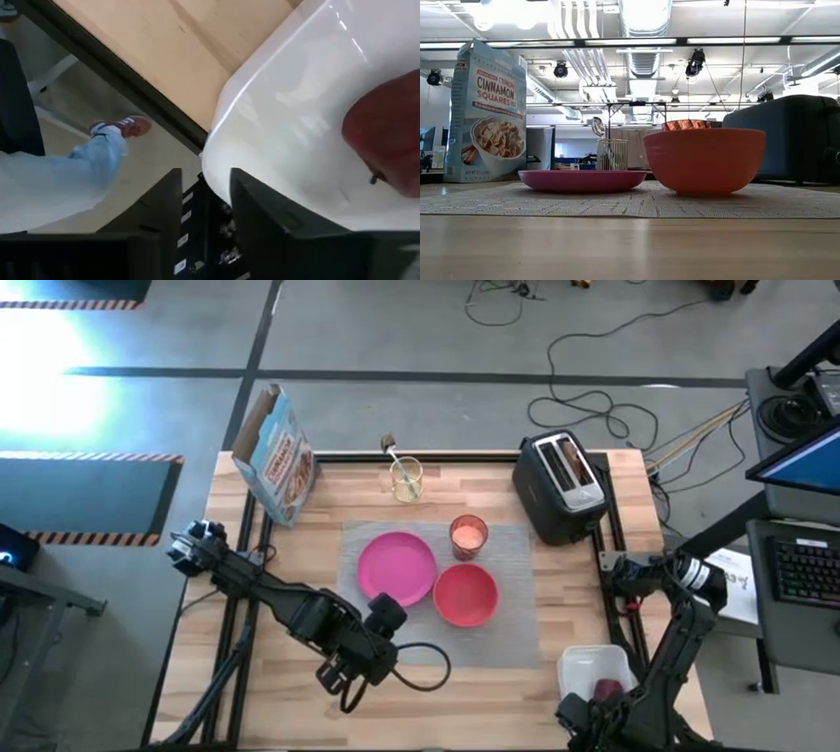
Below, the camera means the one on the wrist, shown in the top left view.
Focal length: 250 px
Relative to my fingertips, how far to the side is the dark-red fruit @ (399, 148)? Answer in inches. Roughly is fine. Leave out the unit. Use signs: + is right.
+4
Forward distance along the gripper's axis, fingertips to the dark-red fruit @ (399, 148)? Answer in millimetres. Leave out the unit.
37
